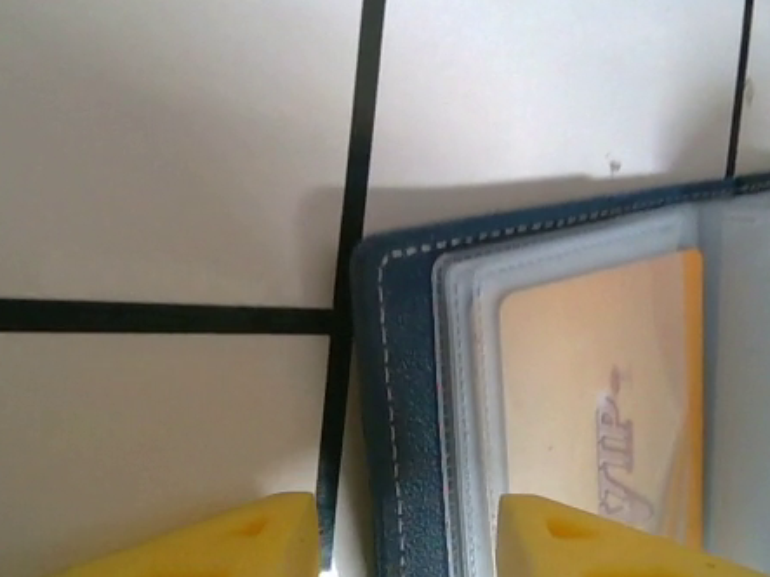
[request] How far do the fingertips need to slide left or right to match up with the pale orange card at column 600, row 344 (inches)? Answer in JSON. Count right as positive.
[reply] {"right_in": 1.3}
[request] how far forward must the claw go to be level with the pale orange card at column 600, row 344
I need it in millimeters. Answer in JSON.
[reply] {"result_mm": 35}
